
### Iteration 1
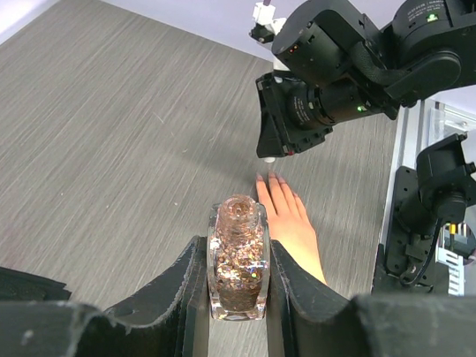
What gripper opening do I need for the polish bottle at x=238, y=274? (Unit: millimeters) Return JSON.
{"value_mm": 19}

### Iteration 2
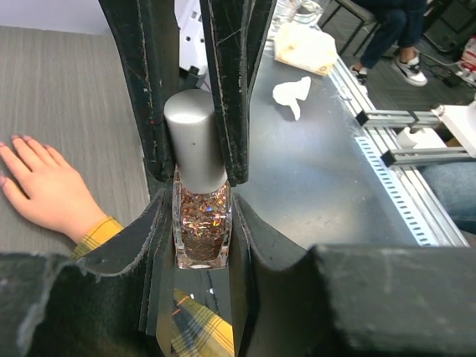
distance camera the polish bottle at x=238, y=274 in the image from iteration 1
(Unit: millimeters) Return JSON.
{"value_mm": 107}
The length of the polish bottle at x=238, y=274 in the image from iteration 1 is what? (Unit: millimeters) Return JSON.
{"value_mm": 44}
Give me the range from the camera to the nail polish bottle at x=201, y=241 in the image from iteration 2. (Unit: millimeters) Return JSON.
{"value_mm": 111}
